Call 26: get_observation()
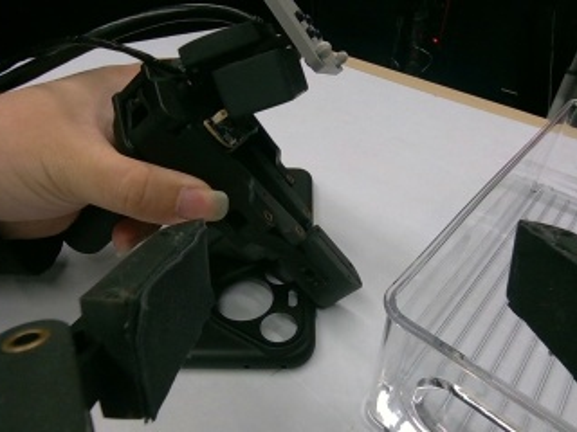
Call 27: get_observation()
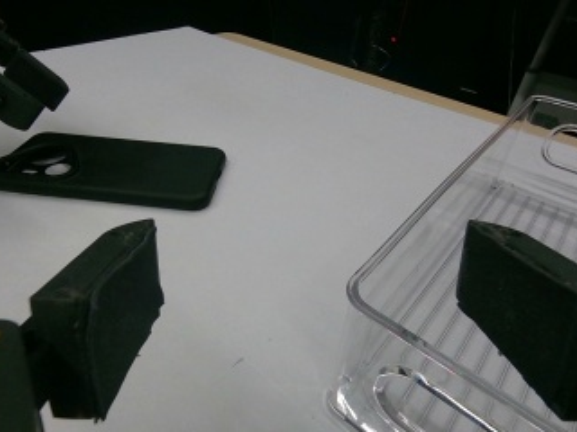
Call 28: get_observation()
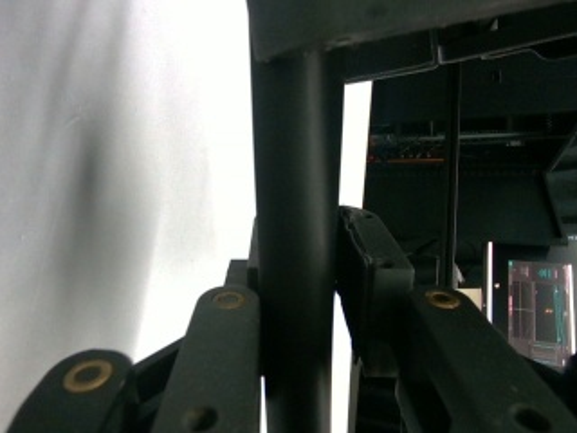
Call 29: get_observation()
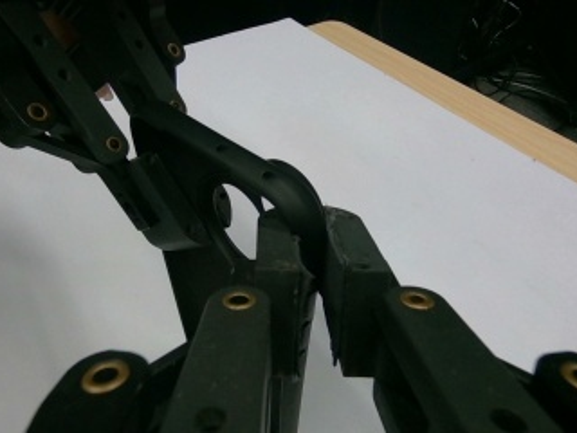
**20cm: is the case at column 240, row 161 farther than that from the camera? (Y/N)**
N

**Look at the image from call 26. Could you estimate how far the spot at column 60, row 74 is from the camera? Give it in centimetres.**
approx. 47.7cm

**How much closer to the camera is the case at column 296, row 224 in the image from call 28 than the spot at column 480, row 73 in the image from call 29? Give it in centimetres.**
165.5cm

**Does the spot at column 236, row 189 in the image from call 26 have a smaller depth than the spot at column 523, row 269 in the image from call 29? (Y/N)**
Y

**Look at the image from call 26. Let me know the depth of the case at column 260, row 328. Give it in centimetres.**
approx. 20.1cm

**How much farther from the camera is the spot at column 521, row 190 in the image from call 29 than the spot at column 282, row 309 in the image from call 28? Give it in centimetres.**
28.5cm

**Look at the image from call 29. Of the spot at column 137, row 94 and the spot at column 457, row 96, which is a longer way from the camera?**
the spot at column 457, row 96

